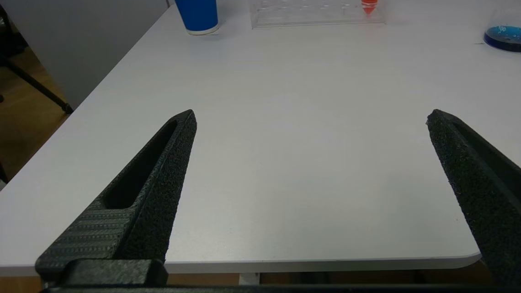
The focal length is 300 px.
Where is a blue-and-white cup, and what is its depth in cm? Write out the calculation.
Position in the image: (197, 2)
Edges: (176, 4), (216, 0)
Span in the image = √((216 − 176)² + (4 − 0)²) = 40 px
True span ≈ 6.7 cm
Distance = focal length × true span / span in the image = 300 × 6.7 / 40 = 50.2 cm
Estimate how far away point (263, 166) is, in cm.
28.5
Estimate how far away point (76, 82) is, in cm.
90.3
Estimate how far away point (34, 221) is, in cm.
25.4
